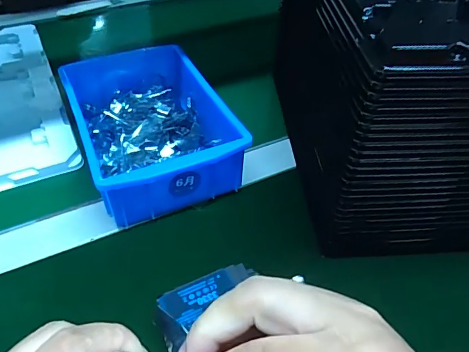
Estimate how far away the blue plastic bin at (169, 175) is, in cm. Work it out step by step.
Edges: (136, 49), (186, 207)
True size ≈ 16.4 cm
Size in pixels = √((186 - 136)² + (207 - 49)²) = 166 px
Focal length ≈ 410 px
Distance = focal length · true size / size in pixels = 410 · 16.4 / 166 = 40.5 cm
